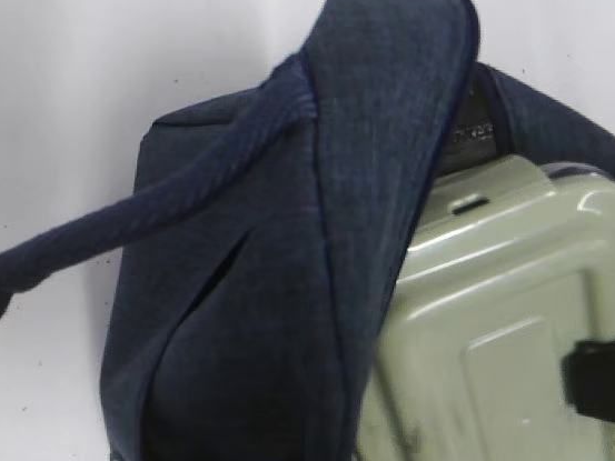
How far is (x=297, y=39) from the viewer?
1.010ft

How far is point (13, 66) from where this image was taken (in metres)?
0.263

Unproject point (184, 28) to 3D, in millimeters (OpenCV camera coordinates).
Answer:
(-66, -109, 289)

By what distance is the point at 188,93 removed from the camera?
0.290m

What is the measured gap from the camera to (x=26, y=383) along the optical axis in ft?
0.869

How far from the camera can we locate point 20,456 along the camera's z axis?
0.869ft

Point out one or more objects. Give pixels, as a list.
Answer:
- box [502,322]
- bag [256,288]

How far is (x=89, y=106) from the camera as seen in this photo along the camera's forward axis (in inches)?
10.80

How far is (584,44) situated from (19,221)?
36.0cm

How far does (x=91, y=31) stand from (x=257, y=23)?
87 mm

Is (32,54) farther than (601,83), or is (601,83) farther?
(601,83)

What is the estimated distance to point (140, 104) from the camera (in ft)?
0.926

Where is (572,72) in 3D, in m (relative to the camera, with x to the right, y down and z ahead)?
(0.175, -0.104, 0.360)

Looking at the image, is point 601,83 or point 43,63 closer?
point 43,63

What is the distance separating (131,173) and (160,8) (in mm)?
90

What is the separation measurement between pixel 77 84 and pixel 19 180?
0.180 feet

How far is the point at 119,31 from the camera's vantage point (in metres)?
0.279
